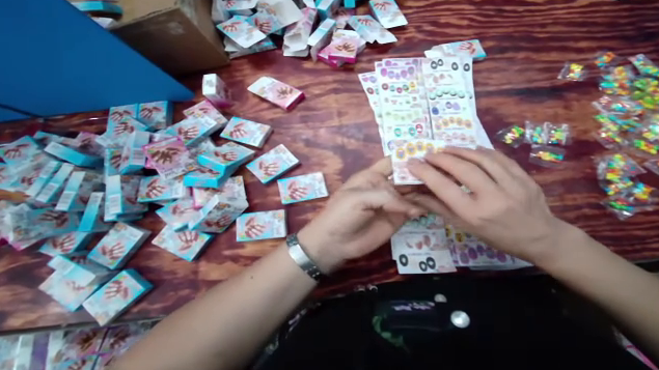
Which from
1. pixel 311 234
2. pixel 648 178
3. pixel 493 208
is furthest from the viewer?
pixel 648 178

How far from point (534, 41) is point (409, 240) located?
450mm

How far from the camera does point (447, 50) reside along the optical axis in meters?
0.441

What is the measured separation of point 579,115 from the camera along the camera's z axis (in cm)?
42.7

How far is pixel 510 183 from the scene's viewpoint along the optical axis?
265 millimetres

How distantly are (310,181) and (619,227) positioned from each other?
39.2cm

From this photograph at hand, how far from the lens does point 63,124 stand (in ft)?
1.682

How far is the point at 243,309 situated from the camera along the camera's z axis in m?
0.297

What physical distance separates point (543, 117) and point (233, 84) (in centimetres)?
47.2

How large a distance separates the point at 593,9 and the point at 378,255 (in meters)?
0.619

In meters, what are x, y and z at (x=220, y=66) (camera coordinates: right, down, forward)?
(-0.173, -0.247, 0.481)

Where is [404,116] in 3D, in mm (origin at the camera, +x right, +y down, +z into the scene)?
(107, -128, 434)

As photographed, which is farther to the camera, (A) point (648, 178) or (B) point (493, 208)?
(A) point (648, 178)

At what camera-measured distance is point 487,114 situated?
1.440ft

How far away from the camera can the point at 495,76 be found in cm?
44.0

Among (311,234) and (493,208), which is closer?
(493,208)

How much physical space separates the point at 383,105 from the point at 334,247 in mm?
267

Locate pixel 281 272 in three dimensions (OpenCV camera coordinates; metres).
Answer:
(-0.039, 0.094, 0.310)

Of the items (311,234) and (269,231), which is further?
(269,231)

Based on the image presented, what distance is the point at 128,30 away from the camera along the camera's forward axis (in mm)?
364

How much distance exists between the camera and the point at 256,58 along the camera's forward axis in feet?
1.600

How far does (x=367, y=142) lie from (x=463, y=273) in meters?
0.235

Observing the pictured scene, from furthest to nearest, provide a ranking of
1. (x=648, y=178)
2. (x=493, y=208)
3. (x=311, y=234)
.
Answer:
(x=648, y=178), (x=311, y=234), (x=493, y=208)
